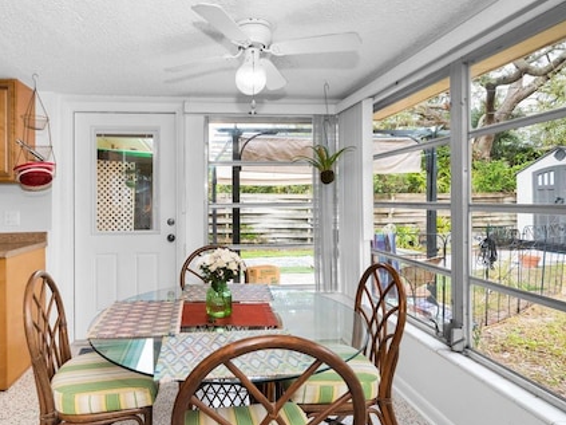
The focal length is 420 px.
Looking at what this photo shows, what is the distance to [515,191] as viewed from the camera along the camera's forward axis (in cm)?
224

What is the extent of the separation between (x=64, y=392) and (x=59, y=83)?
2644mm

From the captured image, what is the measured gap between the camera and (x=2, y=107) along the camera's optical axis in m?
2.99

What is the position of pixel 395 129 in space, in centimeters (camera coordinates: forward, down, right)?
(347, -64, 85)

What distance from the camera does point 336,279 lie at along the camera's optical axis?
3952 mm

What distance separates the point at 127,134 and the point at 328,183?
188 cm

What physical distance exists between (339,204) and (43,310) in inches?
110

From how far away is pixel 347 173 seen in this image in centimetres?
383

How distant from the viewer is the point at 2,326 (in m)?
2.60

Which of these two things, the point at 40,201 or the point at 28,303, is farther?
the point at 40,201

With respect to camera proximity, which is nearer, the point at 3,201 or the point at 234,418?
the point at 234,418

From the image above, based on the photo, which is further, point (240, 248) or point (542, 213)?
point (240, 248)

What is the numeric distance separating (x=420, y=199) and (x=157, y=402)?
7.49 feet

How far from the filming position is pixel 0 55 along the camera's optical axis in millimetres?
2603

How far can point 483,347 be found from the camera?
2.41 metres

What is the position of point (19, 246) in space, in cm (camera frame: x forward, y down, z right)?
(298, 26, -204)

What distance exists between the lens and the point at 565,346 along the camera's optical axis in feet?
6.46

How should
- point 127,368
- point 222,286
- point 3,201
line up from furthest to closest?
point 3,201 > point 222,286 > point 127,368

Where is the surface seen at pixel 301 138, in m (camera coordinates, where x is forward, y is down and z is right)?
(4.07, -0.69, 0.15)

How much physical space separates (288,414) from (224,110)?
291 cm

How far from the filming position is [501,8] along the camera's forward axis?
219cm

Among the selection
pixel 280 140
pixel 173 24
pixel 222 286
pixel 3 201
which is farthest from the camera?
pixel 280 140

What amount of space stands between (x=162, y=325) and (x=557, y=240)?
5.78ft
